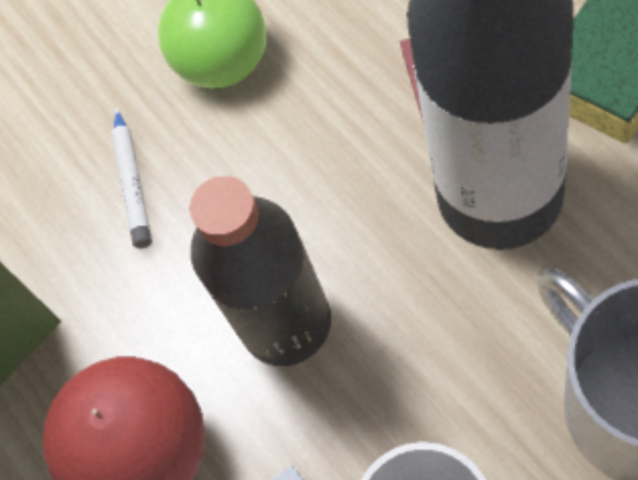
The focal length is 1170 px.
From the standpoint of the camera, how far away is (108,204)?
2.412 feet

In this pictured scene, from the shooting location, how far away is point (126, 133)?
74.2cm

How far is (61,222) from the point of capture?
0.735 metres

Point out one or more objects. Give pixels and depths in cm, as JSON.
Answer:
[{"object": "bottle", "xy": [257, 273], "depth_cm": 56.6}]

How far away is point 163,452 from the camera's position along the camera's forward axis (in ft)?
1.960

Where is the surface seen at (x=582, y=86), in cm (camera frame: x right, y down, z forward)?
(15.3, -8.9, 67.7)

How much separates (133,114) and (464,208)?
24.0 centimetres

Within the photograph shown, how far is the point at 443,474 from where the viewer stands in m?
0.592

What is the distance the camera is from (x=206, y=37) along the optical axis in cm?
70.4

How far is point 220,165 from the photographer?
73.4 centimetres

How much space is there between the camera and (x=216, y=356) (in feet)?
2.240

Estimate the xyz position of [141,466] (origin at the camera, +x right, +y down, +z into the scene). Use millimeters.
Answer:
(-88, 112, 593)
